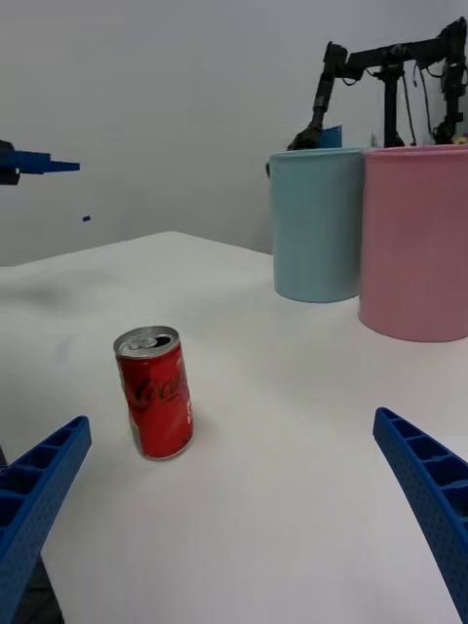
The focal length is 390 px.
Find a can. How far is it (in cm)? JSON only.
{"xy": [157, 394], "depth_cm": 29.4}
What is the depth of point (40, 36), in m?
1.225
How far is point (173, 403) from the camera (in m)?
0.306
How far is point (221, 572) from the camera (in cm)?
23.3
